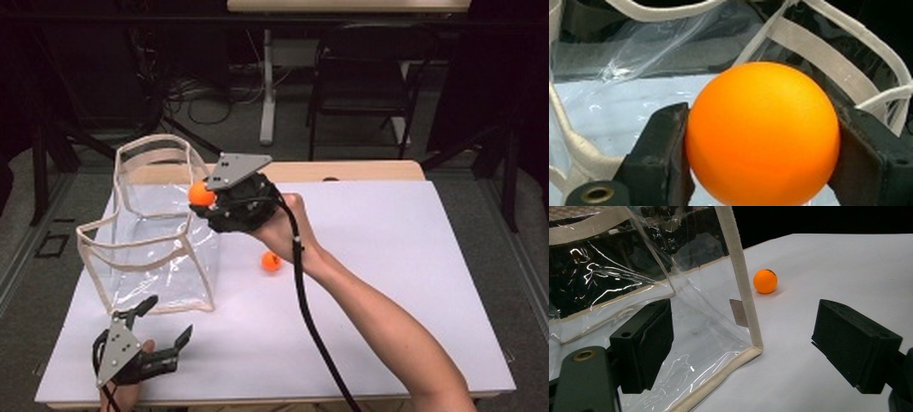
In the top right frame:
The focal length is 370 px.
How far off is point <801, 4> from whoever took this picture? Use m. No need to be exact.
The depth is 0.34 metres.
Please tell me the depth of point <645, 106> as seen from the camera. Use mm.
About 443 millimetres from the camera.
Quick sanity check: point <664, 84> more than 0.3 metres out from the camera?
Yes.
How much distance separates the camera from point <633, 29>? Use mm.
267 millimetres or so.
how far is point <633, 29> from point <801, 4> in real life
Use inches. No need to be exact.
~6 inches
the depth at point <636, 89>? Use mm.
Roughly 457 millimetres.
